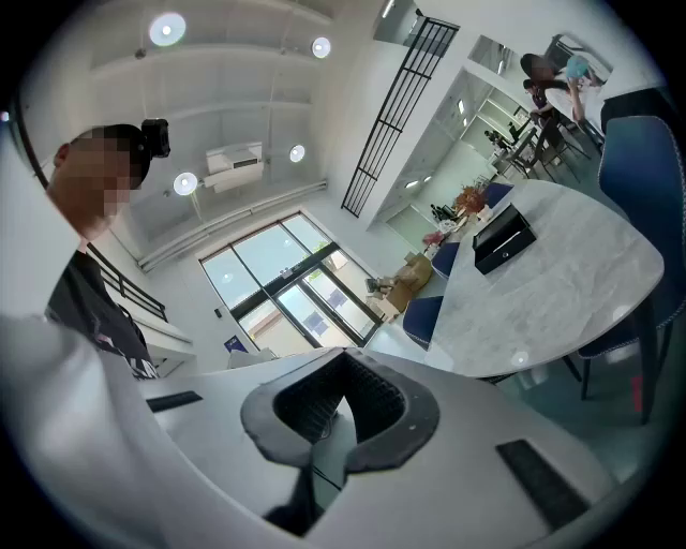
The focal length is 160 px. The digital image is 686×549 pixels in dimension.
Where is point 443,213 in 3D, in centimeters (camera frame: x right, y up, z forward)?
(368.4, 210.9, 543.0)

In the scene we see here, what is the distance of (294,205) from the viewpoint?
4787mm

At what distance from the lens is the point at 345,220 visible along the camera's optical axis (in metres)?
5.157

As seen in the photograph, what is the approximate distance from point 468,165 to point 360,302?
18.869 ft

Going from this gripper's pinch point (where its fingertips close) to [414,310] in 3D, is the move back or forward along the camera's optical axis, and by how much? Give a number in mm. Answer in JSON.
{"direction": "forward", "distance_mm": 606}

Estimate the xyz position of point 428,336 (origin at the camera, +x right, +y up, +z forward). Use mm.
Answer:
(307, -247, 541)

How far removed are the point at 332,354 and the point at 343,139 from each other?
5335mm

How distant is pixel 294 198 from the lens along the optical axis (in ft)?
16.078

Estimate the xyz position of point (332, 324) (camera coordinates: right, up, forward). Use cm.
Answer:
(-30.4, -129.3, 371.7)

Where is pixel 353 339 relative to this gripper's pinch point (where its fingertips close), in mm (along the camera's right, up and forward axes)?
(186, -1611, 3586)

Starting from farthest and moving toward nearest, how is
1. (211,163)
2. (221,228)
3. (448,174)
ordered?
(448,174)
(221,228)
(211,163)

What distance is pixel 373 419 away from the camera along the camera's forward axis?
72 mm

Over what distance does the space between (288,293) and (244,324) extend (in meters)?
1.216

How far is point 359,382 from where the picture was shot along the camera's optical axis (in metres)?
0.085

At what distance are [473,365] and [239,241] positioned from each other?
16.084ft

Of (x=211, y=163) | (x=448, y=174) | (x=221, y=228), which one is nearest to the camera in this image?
(x=211, y=163)

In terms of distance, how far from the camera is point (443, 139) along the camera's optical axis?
3.563m

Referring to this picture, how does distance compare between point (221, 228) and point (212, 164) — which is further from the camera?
point (221, 228)

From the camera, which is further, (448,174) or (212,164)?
(448,174)

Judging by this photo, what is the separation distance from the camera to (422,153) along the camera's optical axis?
11.857 ft

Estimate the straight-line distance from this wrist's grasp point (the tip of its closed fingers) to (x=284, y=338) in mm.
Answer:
3684

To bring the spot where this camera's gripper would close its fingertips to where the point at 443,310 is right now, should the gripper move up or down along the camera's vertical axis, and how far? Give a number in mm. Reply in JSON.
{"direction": "down", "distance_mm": 119}

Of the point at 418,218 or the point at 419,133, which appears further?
the point at 418,218

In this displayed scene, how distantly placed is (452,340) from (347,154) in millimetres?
5191

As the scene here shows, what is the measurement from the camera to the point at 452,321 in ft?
1.624

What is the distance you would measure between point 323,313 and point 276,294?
3.941 feet

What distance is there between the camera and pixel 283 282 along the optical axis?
12.391 feet
